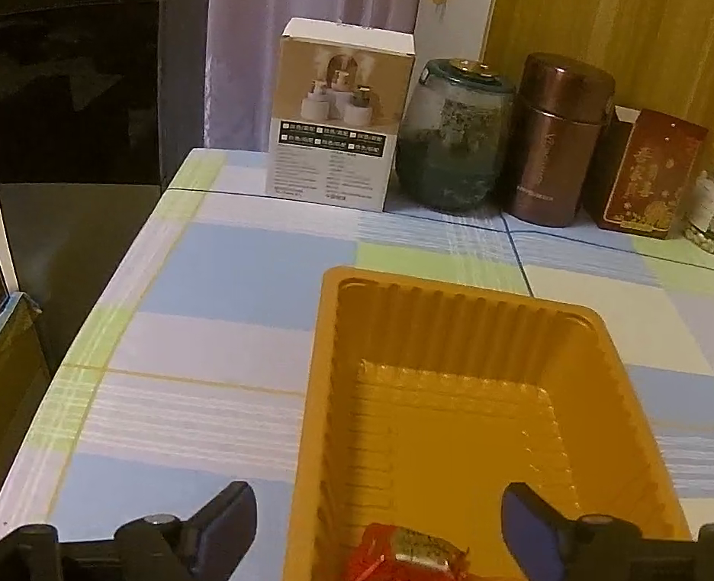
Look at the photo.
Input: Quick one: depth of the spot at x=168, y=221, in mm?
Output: 555 mm
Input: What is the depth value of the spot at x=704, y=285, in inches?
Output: 23.7 in
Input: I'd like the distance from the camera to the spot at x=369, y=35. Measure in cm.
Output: 54.7 cm
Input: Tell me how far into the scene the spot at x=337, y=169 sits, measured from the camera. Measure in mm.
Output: 595 mm
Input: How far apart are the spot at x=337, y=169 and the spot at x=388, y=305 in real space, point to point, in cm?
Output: 24.0 cm
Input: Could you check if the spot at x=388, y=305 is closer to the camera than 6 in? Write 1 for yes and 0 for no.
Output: 0
